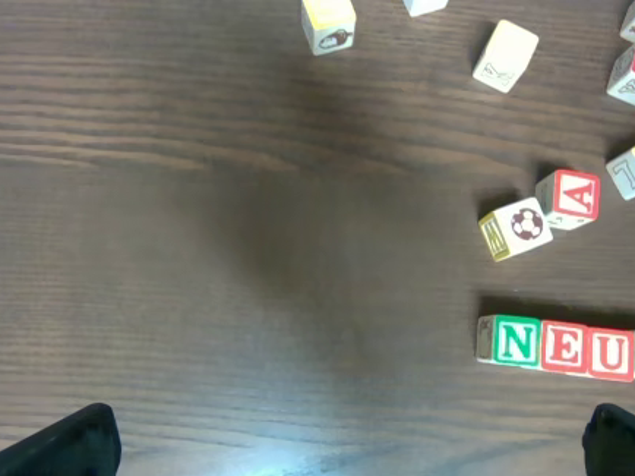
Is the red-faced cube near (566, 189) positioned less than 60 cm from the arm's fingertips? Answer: Yes
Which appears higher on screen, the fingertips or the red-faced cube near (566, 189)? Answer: The red-faced cube near (566, 189)
